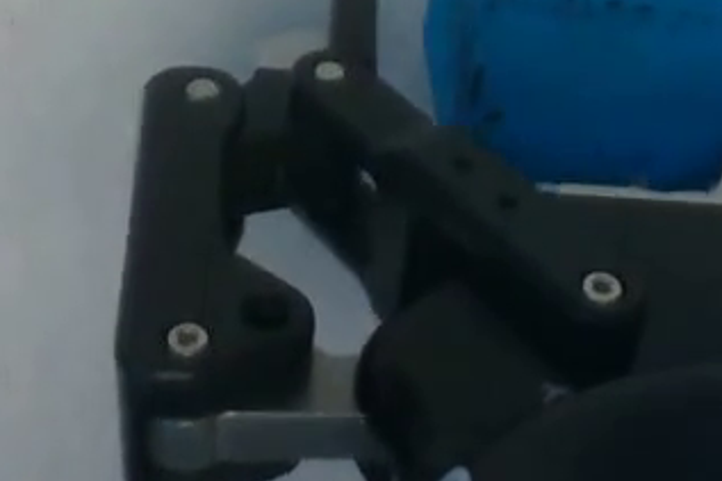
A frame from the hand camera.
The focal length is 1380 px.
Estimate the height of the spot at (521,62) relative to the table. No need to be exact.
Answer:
It's 0.05 m up.
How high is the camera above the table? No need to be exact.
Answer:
It's 0.24 m up.
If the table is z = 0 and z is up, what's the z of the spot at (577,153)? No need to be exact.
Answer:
Its height is 0.05 m.
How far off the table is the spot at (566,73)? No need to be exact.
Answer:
It's 0.05 m up.
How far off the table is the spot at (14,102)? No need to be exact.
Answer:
It's 0.00 m up.
